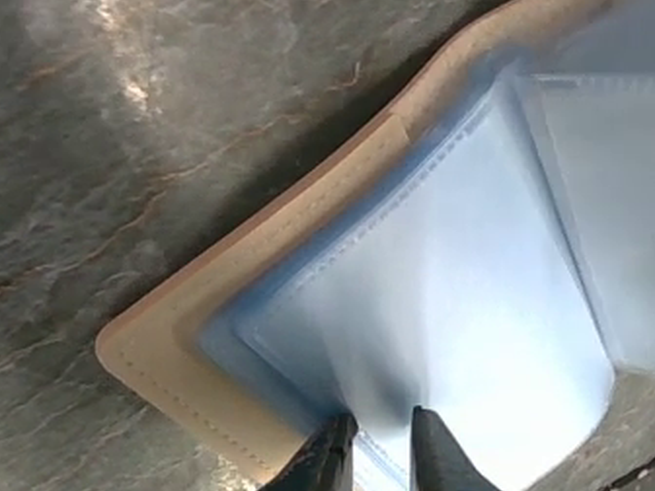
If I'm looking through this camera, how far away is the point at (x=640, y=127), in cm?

Around 13.3 cm.

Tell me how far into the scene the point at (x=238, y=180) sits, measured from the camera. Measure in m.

Around 0.116 m.

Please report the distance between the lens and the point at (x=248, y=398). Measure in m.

Around 0.132 m.

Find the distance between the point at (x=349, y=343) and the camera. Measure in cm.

Around 13.3 cm.

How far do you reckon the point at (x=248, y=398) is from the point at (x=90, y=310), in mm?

Around 33 mm.

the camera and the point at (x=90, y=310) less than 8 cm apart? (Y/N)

N.

